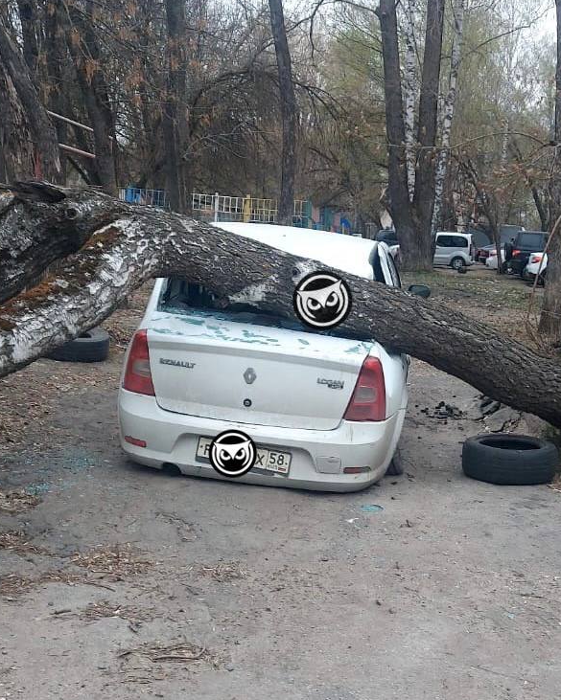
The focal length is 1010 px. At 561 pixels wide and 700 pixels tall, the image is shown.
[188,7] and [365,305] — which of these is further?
[188,7]

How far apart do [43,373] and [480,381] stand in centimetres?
450

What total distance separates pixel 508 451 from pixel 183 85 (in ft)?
41.5

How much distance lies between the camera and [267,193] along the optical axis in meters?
38.1

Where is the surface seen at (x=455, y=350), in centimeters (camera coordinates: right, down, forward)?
(129, 1, 740)

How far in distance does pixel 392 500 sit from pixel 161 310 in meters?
1.97

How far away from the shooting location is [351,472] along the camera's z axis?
6.14m

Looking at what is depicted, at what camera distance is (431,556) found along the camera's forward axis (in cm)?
533

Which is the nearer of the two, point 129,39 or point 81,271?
point 81,271

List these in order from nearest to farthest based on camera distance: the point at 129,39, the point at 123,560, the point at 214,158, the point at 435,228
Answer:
the point at 123,560, the point at 129,39, the point at 214,158, the point at 435,228

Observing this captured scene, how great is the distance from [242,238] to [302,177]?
37891 millimetres

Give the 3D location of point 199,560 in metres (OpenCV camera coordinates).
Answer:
(-0.40, 1.06, 5.08)

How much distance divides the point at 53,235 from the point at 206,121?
16.1m

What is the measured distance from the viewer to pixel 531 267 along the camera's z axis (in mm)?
34333

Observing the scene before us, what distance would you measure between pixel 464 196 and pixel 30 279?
10.2 meters

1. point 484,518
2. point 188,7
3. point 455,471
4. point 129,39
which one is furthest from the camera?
point 188,7

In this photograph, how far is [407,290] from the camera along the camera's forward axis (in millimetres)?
8126

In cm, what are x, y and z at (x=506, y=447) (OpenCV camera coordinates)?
(170, 73, 753)

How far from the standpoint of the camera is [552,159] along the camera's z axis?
1206cm

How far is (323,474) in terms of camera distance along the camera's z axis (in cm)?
610

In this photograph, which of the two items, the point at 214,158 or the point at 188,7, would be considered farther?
the point at 214,158

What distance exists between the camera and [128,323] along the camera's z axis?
45.9ft

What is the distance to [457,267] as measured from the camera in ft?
159
